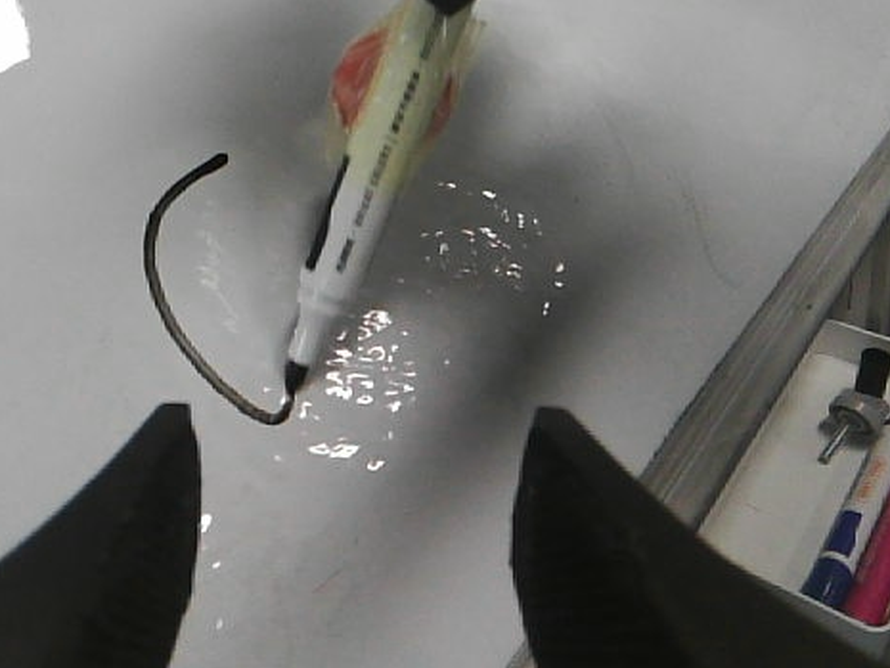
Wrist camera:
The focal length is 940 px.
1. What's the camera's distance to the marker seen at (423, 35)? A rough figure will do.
22cm
